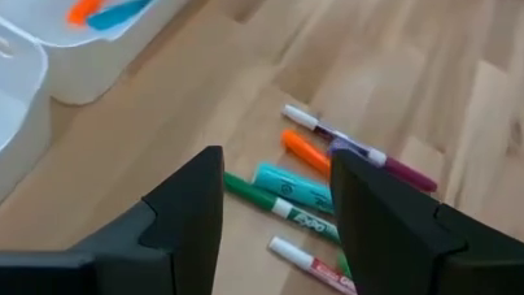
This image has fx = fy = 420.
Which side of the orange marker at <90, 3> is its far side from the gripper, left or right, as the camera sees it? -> left
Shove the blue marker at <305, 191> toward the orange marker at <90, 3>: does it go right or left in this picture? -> left
